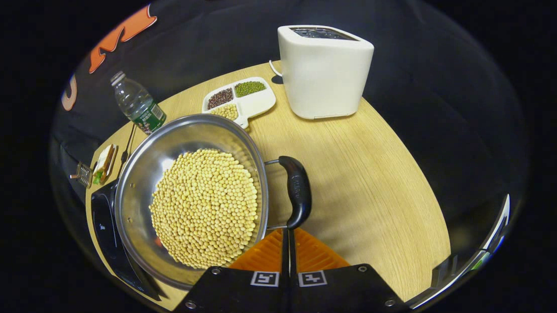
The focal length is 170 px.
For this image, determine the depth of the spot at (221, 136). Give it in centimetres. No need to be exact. 21 cm
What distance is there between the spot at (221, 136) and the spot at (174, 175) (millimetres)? 113 mm
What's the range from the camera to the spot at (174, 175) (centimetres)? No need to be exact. 22 cm
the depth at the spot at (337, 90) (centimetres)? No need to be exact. 19 cm
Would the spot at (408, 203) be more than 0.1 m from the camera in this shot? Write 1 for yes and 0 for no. 1
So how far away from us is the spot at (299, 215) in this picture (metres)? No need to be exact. 0.12 m
